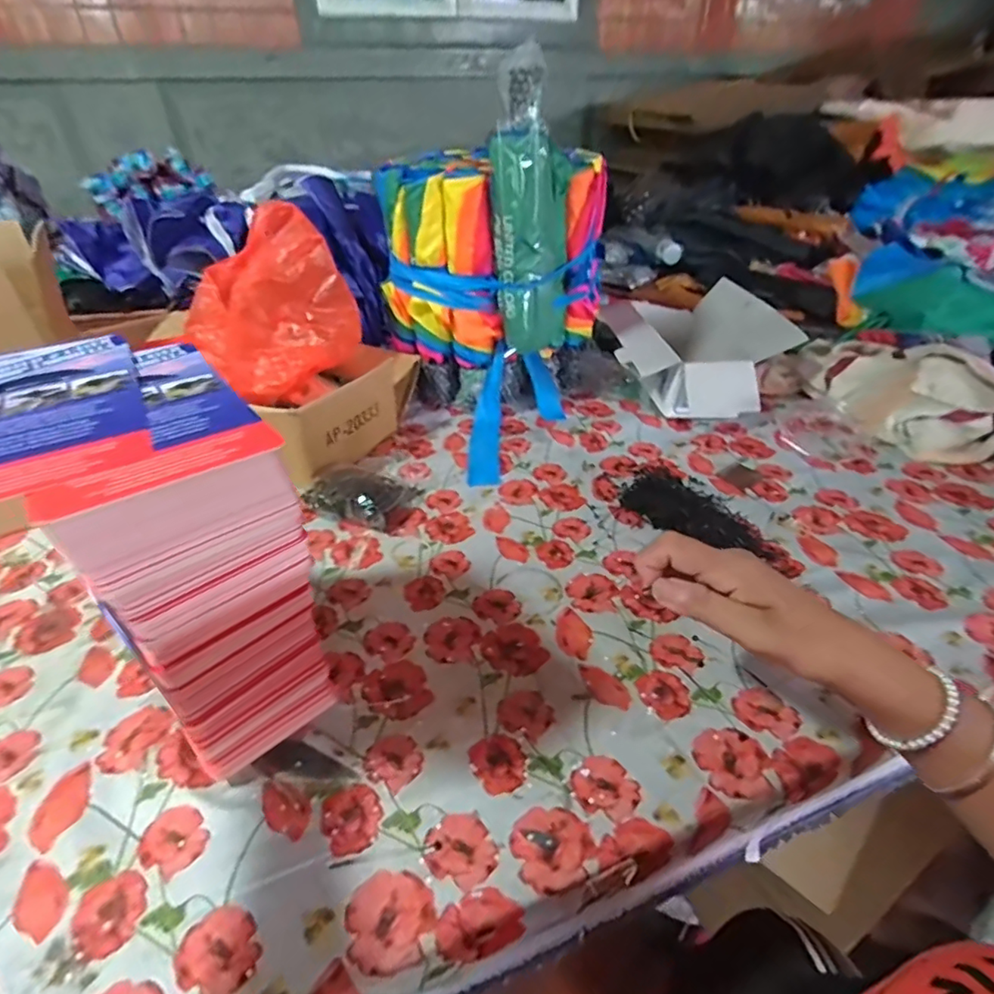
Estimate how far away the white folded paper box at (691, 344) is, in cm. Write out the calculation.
Edges: (615, 335), (807, 337)
Actual span ≈ 28.2 cm
Span in pixels = √((807 - 615)² + (337 - 335)²) = 192 px
Focal length ≈ 560 px
Distance = focal length × actual span / span in pixels = 560 × 28.2 / 192 = 82.2 cm
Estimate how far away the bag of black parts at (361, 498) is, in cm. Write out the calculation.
Edges: (302, 498), (419, 491)
Actual span ≈ 12.9 cm
Span in pixels = √((419 - 302)² + (498 - 491)²) = 117 px
Distance = focal length × actual span / span in pixels = 560 × 12.9 / 117 = 61.7 cm
